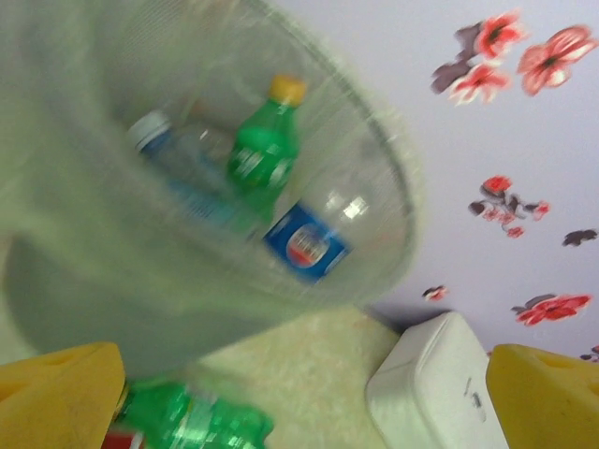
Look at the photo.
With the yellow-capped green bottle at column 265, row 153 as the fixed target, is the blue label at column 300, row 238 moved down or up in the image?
Up
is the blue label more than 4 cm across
Yes
